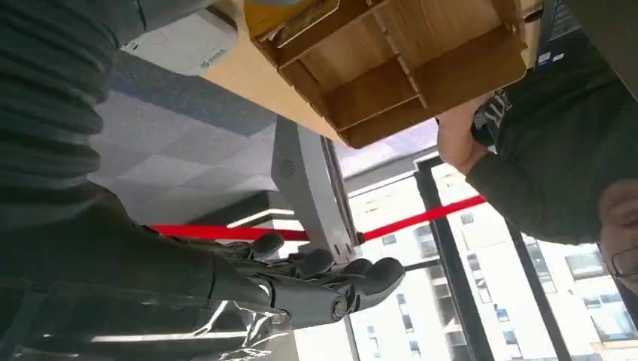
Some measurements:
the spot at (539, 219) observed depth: 73cm.
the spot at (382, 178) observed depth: 355cm.
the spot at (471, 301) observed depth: 312cm.
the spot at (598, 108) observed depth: 67cm.
